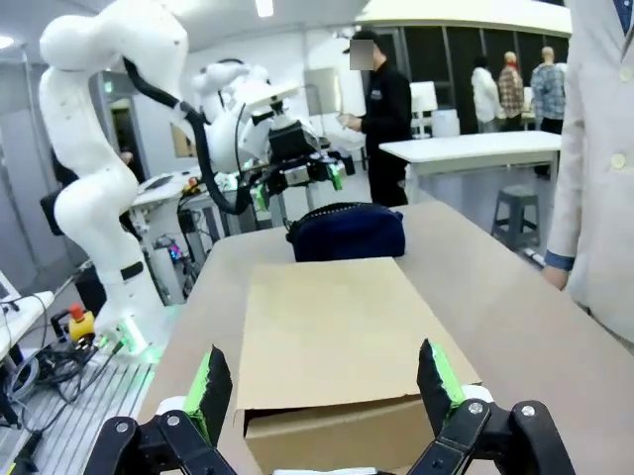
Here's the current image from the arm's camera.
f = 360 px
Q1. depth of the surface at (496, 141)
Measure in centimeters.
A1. 177.1 centimeters

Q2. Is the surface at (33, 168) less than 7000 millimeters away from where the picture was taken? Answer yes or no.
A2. yes

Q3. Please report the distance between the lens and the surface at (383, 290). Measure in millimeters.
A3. 383 millimeters

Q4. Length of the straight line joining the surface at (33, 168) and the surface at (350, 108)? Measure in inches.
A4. 182.6 inches

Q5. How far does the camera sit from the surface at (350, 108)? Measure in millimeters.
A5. 5555 millimeters

